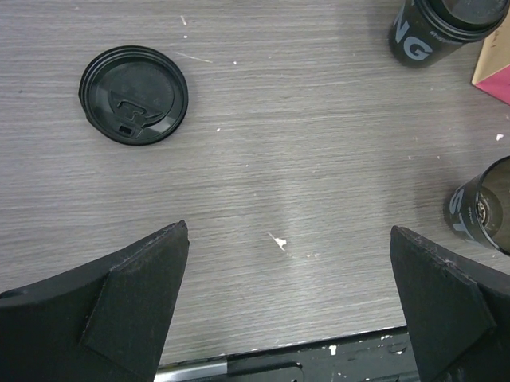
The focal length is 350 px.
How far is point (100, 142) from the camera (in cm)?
32.5
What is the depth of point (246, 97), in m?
0.352
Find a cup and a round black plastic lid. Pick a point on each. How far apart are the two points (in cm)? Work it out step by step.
Cup: at (501, 215), depth ≈ 32.7 cm
Round black plastic lid: at (133, 91), depth ≈ 32.4 cm
Gap in the image plane ≈ 37.0 cm
Depth gap = 32.7 − 32.4 = 0.3 cm
Total distance = √(gap in the image plane² + depth gap²) = √(37.0² + 0.3²) = 37.0 cm
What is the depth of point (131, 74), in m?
0.325
